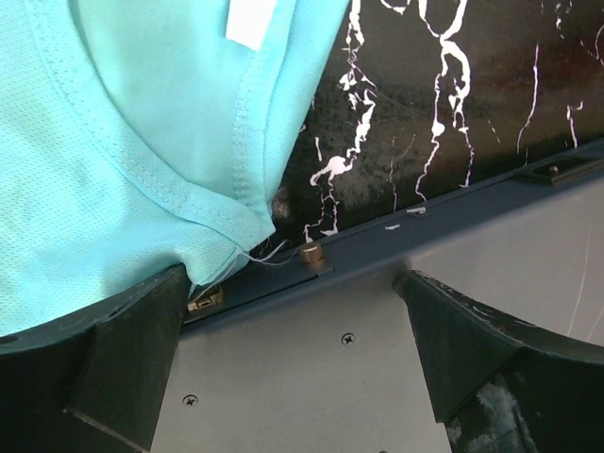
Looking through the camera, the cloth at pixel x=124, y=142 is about 13.7cm away.
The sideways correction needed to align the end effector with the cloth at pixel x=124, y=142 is 6.6cm left.
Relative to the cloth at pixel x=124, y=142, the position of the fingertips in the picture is lower.
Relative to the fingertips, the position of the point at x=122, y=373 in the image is lower.
